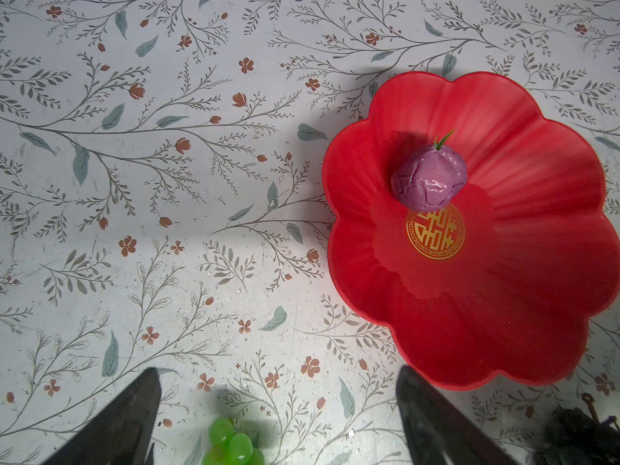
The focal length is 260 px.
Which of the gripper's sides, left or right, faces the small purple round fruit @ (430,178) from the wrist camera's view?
right
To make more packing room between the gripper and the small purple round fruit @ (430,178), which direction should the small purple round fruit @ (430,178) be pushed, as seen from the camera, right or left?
right
